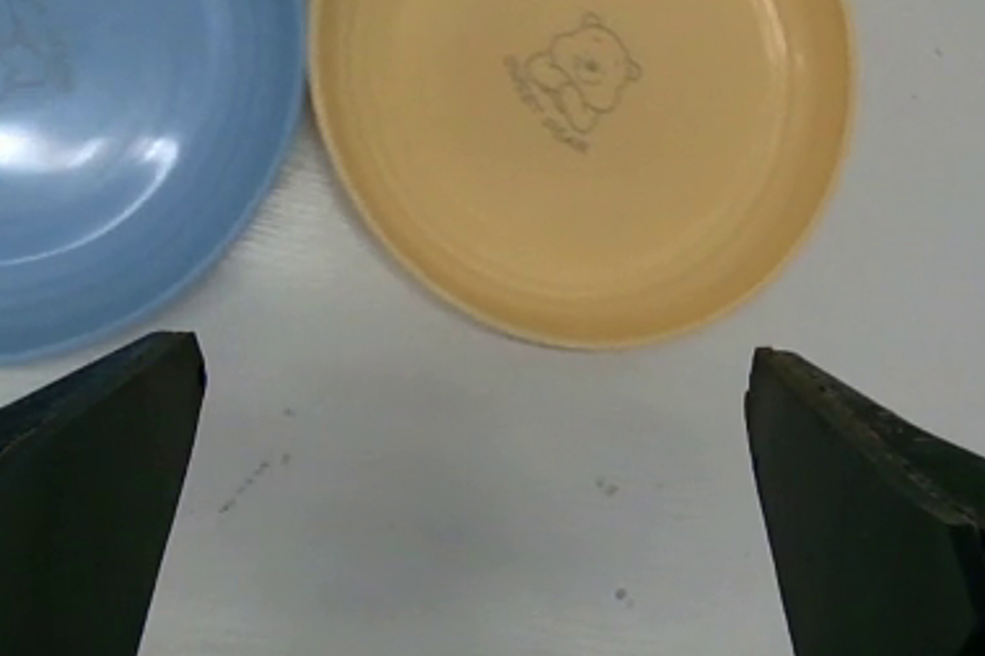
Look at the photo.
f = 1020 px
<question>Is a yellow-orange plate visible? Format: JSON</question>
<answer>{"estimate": true}</answer>
